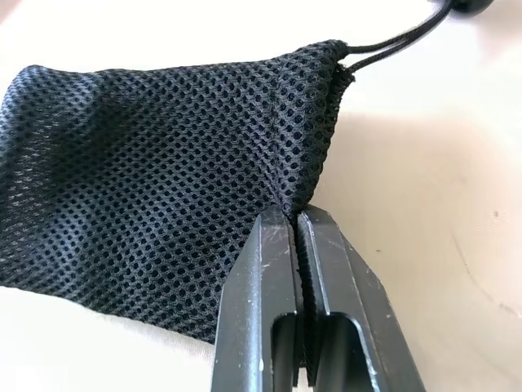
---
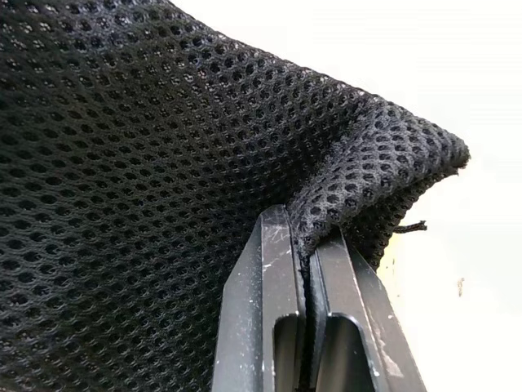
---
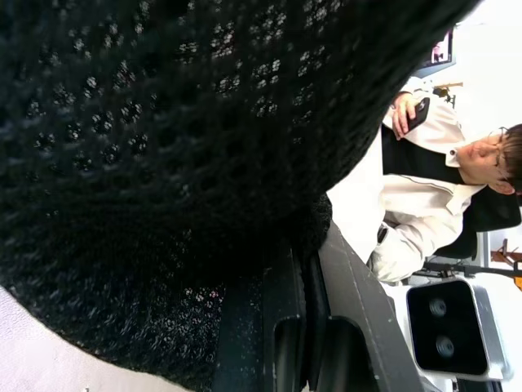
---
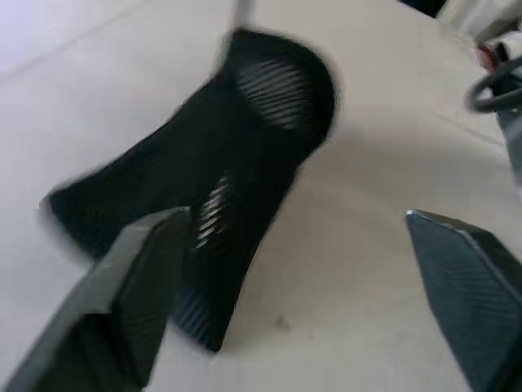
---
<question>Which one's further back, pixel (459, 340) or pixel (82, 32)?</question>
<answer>The farther one is pixel (82, 32).</answer>
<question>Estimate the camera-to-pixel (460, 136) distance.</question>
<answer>About 31.2 cm.</answer>
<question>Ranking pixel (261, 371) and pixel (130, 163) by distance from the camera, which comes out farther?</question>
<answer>Pixel (130, 163) sits farther back.</answer>
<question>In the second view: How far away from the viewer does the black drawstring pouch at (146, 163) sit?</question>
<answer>That's 8.0 cm.</answer>
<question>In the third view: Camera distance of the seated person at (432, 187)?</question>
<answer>That's 95.1 cm.</answer>
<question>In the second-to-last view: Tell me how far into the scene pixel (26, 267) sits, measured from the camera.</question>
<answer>I'd say 6.4 cm.</answer>
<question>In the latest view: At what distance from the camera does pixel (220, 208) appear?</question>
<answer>Close to 14.6 cm.</answer>
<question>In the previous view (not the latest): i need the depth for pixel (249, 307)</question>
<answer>Maybe 6.0 cm.</answer>
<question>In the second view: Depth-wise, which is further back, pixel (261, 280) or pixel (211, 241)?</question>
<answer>Probably pixel (211, 241).</answer>
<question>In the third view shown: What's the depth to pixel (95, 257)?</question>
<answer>Maybe 7.0 cm.</answer>
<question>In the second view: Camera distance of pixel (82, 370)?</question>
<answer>Pixel (82, 370) sits about 7.5 cm away.</answer>
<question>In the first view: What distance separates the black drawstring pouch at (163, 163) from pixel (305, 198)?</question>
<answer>It's about 5.7 cm.</answer>
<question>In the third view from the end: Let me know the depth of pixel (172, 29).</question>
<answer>It's about 7.1 cm away.</answer>
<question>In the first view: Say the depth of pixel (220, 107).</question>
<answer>I'd say 10.8 cm.</answer>
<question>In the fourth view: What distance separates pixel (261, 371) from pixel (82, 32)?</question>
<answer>Estimated: 23.7 cm.</answer>
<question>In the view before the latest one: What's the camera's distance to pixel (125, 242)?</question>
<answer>It's roughly 7.4 cm from the lens.</answer>
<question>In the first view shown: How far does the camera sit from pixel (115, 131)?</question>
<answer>11.9 cm from the camera.</answer>
